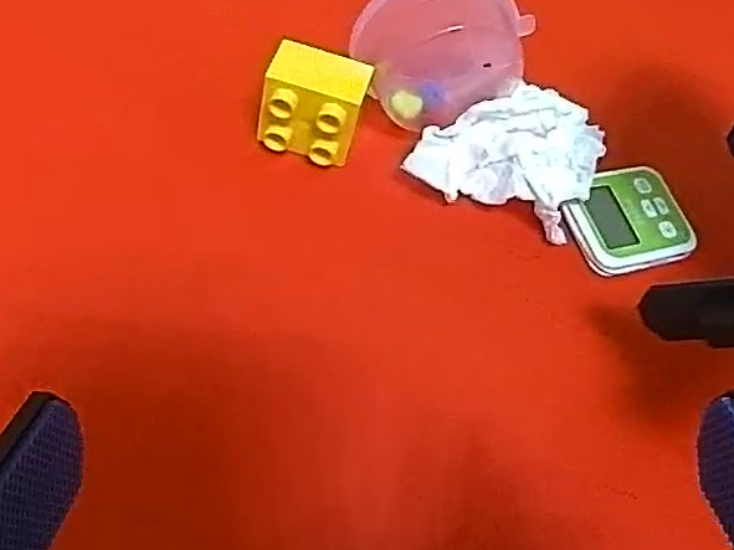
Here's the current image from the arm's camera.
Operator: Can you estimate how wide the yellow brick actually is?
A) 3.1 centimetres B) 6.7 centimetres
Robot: A) 3.1 centimetres
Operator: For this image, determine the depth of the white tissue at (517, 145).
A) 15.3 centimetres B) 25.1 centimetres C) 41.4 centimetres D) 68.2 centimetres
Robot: B) 25.1 centimetres
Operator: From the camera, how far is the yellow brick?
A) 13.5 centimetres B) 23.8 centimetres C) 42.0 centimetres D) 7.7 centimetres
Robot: B) 23.8 centimetres
